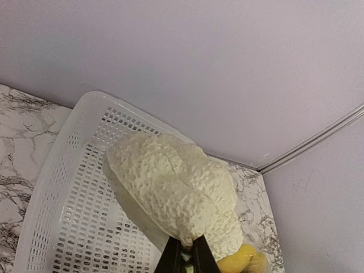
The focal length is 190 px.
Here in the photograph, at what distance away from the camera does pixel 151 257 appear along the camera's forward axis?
31.6 centimetres

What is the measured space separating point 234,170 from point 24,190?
24.25 inches

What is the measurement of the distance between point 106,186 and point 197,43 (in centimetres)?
31.8

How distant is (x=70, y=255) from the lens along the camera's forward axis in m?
0.227

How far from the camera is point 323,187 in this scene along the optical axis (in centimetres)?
59.9

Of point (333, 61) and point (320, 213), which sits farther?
point (320, 213)

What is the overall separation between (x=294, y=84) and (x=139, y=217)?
490mm

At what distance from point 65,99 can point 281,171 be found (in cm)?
83.5

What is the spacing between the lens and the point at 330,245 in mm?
495

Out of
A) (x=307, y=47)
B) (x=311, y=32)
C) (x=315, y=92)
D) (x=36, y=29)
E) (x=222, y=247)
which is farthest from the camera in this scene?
(x=315, y=92)

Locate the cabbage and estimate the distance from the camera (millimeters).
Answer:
[176, 191], 87 millimeters

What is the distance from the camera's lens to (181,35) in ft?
0.996

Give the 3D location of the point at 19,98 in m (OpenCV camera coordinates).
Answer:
(-0.345, -0.087, 0.290)

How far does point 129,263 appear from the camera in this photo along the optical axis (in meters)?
0.283

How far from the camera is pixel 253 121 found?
0.537 meters

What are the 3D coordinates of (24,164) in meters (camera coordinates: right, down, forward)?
(-0.280, 0.042, 0.249)

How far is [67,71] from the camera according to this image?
0.316 meters

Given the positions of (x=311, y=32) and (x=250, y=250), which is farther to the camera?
(x=250, y=250)
